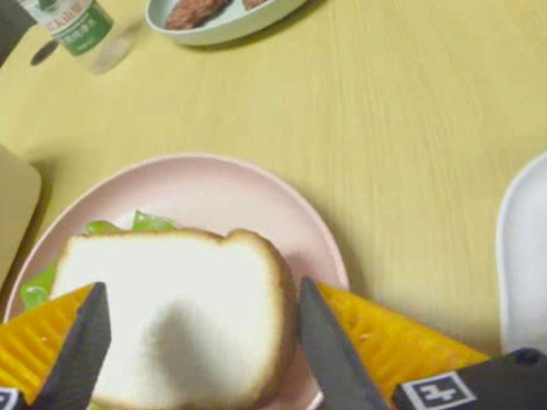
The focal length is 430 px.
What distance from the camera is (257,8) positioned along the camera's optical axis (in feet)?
0.978

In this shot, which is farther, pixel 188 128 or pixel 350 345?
pixel 188 128

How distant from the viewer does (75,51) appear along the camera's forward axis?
0.381 meters

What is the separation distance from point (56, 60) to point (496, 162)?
546mm

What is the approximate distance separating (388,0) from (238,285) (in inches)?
10.75

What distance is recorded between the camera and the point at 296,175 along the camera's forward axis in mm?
246

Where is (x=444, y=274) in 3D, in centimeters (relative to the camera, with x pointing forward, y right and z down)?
(17.9, 7.6, 3.8)

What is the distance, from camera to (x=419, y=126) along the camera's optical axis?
0.228 m

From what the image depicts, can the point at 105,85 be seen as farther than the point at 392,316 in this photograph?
Yes

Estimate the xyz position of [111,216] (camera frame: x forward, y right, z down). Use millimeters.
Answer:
(265, -104, 11)

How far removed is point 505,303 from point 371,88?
173 mm

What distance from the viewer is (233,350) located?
147 mm

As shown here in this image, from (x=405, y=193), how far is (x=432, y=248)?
0.125 feet

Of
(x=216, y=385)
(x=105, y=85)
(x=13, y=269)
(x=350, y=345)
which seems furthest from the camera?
(x=105, y=85)

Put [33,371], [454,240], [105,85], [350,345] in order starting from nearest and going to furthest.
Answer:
[33,371] → [350,345] → [454,240] → [105,85]

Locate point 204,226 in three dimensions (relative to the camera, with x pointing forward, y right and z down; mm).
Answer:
(239, -38, 14)

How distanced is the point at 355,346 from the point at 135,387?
91 millimetres

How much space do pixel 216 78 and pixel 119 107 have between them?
4.06 inches

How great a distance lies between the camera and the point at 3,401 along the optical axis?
6.6 cm

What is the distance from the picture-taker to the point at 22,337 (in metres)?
0.105

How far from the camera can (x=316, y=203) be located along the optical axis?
0.230 metres

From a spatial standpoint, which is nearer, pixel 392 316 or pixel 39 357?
pixel 39 357

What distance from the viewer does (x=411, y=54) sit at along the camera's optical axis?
257 mm
